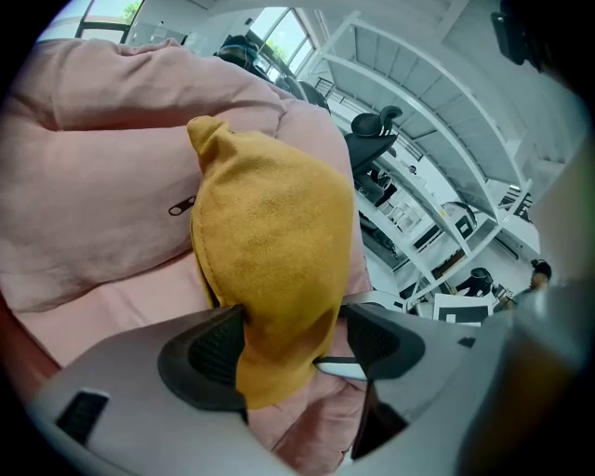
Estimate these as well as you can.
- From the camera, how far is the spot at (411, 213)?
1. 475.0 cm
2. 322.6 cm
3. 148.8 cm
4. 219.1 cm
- 2. 322.6 cm
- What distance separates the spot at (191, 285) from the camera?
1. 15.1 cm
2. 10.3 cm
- 1. 15.1 cm
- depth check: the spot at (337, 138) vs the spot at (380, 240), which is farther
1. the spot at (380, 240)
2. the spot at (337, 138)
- 1. the spot at (380, 240)
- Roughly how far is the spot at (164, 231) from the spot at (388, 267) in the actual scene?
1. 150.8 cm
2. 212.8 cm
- 2. 212.8 cm
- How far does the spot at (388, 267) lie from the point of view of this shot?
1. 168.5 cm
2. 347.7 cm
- 1. 168.5 cm
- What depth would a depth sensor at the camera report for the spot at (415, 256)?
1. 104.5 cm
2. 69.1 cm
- 1. 104.5 cm
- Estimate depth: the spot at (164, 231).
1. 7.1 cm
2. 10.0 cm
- 2. 10.0 cm
